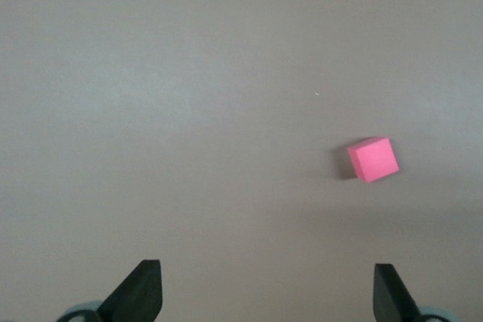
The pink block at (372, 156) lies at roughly 60.3 centimeters from the camera.
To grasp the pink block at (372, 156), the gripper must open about 6.9 centimeters.
